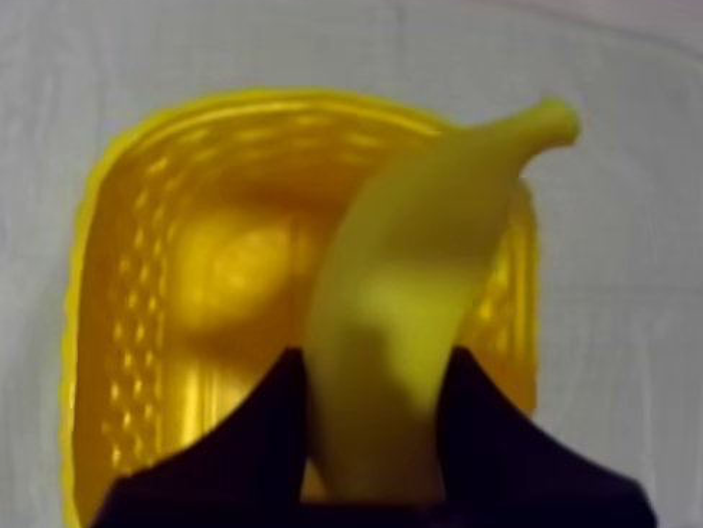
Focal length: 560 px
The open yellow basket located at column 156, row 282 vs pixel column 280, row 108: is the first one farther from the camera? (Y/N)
Y.
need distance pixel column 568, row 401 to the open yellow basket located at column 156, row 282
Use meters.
Just about 0.242 meters.
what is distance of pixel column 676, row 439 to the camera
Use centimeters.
The depth is 32.0 centimeters.
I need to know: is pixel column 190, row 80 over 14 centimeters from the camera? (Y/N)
Y.
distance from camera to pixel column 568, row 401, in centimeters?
About 31.3 centimeters from the camera.
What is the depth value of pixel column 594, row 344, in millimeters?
About 320 millimeters.
